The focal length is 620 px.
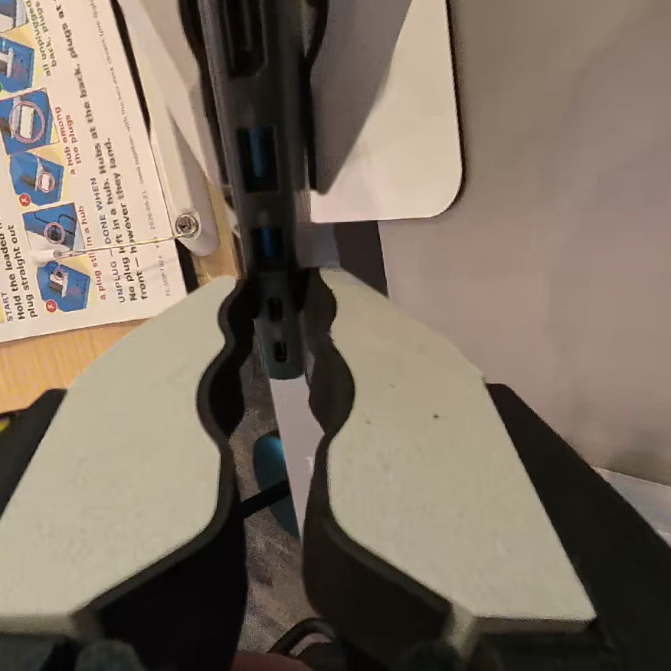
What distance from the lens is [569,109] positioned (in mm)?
324

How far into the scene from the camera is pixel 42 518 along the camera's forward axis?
70mm

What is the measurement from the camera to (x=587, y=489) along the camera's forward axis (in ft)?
0.264

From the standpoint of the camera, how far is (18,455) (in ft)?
0.255

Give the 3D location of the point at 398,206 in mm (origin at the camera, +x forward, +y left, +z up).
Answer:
(419, -40, 87)

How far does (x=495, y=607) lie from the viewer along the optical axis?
0.066 metres

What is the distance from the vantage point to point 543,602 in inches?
2.63

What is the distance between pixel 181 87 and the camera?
117 mm

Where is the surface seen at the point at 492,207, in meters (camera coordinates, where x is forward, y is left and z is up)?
(0.374, -0.090, 0.076)

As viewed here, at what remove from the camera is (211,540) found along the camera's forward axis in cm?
6.9

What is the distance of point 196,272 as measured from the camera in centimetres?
31.0
